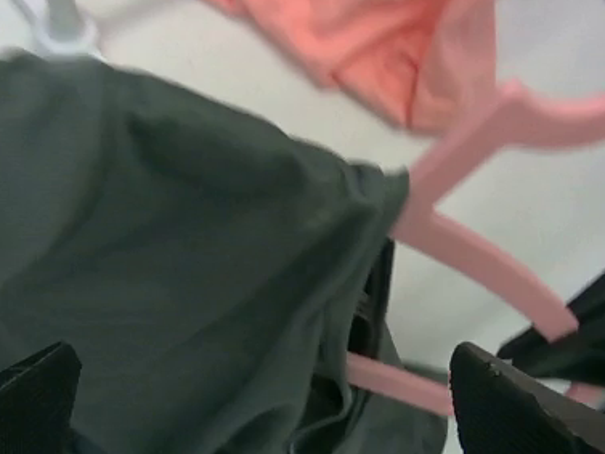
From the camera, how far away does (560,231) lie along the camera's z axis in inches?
24.86

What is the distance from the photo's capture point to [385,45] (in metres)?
0.638

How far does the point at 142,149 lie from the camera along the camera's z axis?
0.170m

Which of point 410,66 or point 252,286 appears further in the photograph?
point 410,66

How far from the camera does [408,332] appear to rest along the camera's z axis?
1.851ft

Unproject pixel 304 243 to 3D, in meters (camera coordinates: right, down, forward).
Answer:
(0.000, 0.005, 0.200)

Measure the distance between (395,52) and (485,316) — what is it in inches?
10.85

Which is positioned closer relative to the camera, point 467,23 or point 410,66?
point 467,23

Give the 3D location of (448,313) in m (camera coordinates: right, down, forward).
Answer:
(0.135, 0.081, 0.578)

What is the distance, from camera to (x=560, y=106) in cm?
18.9

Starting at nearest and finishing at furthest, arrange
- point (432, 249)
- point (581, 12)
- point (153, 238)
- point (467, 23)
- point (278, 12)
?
point (153, 238), point (432, 249), point (467, 23), point (278, 12), point (581, 12)

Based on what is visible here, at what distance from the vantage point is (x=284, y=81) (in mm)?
635

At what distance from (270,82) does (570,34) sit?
0.354m

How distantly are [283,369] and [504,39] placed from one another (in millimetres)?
580

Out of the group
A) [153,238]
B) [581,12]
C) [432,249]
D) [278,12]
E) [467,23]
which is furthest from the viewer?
[581,12]

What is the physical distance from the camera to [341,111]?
63.4 cm

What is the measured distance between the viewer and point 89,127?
0.160m

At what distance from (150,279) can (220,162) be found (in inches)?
2.07

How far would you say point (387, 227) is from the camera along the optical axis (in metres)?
0.208

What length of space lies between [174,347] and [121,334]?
0.070ft

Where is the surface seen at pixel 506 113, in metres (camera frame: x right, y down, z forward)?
(0.059, -0.033, 0.186)

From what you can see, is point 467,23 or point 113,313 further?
point 467,23

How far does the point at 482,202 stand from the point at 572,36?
0.248 metres
